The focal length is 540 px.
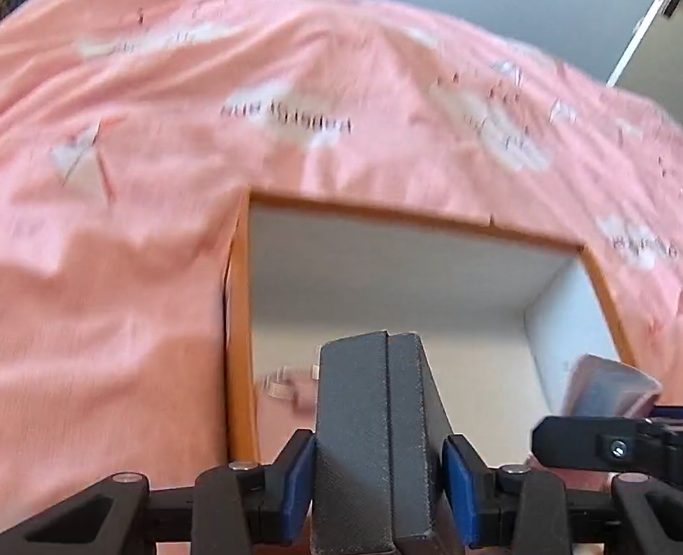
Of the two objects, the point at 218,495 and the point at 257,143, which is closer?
the point at 218,495

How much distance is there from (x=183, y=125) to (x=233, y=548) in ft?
1.726

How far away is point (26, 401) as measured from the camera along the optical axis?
229 millimetres

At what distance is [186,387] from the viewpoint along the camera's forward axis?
1.029 ft

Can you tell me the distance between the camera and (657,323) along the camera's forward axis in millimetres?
617

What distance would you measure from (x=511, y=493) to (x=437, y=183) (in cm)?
55.0

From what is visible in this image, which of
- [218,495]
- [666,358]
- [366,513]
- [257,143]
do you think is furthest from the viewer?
[257,143]

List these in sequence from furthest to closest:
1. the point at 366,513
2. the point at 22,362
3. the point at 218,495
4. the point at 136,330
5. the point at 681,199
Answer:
the point at 681,199 > the point at 136,330 > the point at 22,362 > the point at 366,513 > the point at 218,495

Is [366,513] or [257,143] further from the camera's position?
[257,143]

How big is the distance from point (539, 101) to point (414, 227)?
775mm

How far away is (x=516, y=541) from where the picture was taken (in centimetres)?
7.2

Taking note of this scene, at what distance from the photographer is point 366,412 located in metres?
0.140

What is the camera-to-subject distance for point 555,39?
194.8 centimetres

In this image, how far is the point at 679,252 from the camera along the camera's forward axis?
76.8cm

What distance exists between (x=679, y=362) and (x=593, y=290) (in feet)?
0.566

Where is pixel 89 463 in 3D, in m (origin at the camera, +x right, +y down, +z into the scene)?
(-0.126, 0.088, 0.231)

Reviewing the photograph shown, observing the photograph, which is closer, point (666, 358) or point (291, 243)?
point (291, 243)

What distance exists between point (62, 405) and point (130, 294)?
125 mm

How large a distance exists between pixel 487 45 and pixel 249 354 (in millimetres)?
1127

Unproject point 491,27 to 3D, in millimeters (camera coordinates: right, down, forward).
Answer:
(582, -1024, 1941)

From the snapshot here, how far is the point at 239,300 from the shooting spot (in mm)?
312

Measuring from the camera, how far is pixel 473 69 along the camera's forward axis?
3.110ft

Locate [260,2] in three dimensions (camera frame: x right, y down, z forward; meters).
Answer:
(-0.135, -0.441, 0.771)
